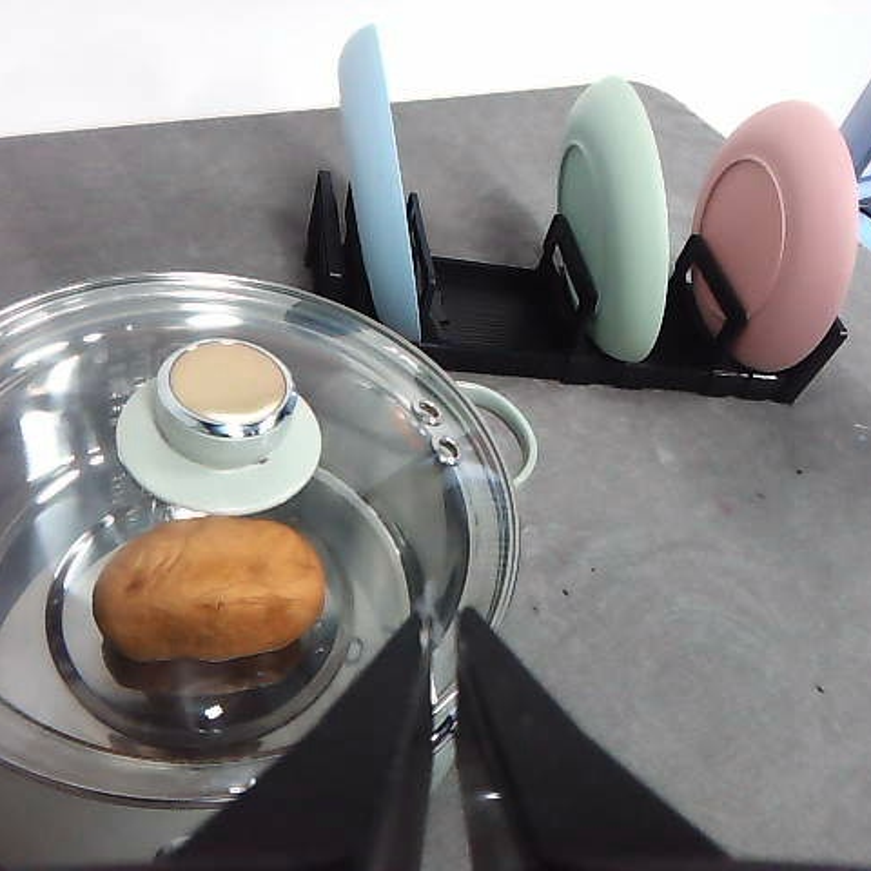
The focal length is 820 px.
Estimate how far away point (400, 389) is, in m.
0.394
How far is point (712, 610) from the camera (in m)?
0.523
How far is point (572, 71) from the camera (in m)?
1.009
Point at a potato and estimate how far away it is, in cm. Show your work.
Position in the image: (204, 588)
Edge pixels: (95, 589), (323, 589)
Span in the image = 323 − 95 = 228 px
True span ≈ 9.2 cm
Distance = focal length × true span ÷ span in the image = 820 × 9.2 ÷ 228 = 33.1 cm
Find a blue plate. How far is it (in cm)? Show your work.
Position in the image: (369, 135)
Edge pixels: (353, 189), (402, 182)
Span in the image = √((402 − 353)² + (189 − 182)²) = 49 px
True span ≈ 2.9 cm
Distance = focal length × true span ÷ span in the image = 820 × 2.9 ÷ 49 = 48.5 cm
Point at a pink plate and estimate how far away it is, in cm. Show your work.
Position in the image: (777, 216)
Edge pixels: (748, 120), (818, 340)
Span in the image = √((818 − 748)² + (340 − 120)²) = 231 px
True span ≈ 17.2 cm
Distance = focal length × true span ÷ span in the image = 820 × 17.2 ÷ 231 = 61.1 cm
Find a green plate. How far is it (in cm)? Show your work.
Position in the image: (610, 189)
Edge pixels: (601, 81), (624, 360)
Span in the image = √((624 − 601)² + (360 − 81)²) = 280 px
True span ≈ 19.0 cm
Distance = focal length × true span ÷ span in the image = 820 × 19.0 ÷ 280 = 55.6 cm
